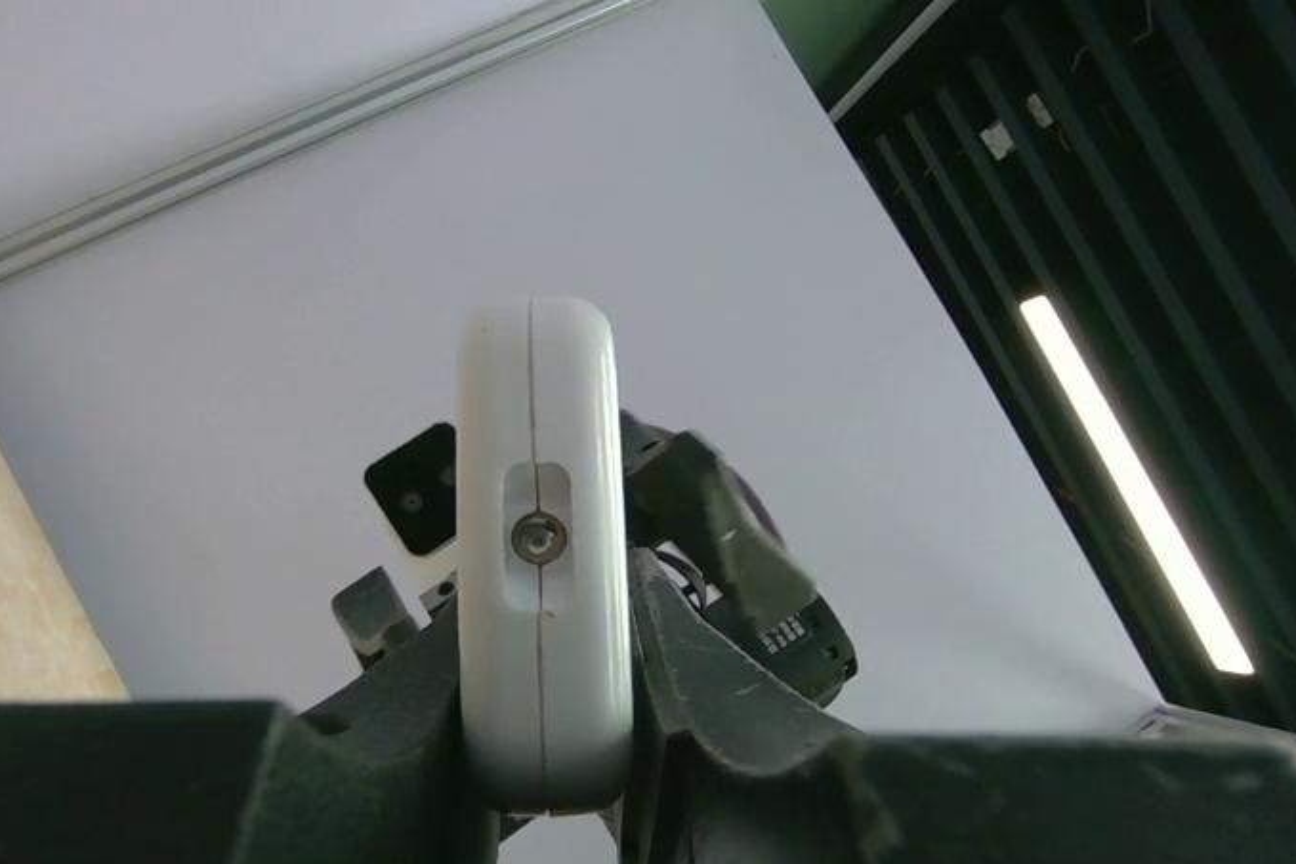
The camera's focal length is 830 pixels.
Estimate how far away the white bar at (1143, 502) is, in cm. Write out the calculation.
Real span ≈ 120.8 cm
Opposite edges: (1031, 300), (1238, 672)
Span in the image = √((1238 - 1031)² + (672 - 300)²) = 426 px
Depth = focal length · real span / span in the image = 830 · 120.8 / 426 = 235.4 cm
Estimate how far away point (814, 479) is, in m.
0.90
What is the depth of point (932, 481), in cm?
92.4
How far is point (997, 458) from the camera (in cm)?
93.8
